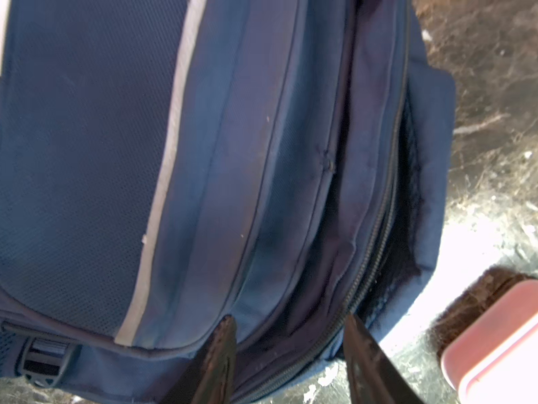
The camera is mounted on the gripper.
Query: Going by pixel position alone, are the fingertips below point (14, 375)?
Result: No.
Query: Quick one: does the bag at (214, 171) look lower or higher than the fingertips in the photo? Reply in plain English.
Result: The bag at (214, 171) is higher in the photo.
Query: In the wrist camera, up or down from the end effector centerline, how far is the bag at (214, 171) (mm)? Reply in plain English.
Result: Around 47 millimeters up, I think.
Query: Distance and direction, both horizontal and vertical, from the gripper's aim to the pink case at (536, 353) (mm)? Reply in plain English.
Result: Slide 138 millimeters to the right and 41 millimeters down.
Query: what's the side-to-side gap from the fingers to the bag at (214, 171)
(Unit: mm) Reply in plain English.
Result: 36 millimeters to the left to line up with the bag at (214, 171).
